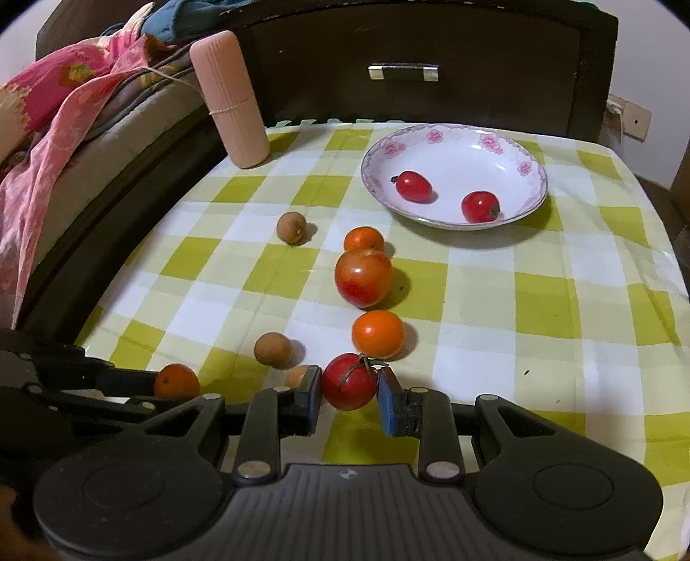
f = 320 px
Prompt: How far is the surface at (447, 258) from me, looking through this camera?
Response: ~25.7 centimetres

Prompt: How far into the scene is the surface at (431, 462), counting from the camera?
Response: ~6.0 centimetres

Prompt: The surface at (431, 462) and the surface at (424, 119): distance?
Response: ~44.6 centimetres

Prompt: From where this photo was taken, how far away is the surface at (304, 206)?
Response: ~32.4 centimetres

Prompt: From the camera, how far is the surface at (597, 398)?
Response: ~16.4 centimetres

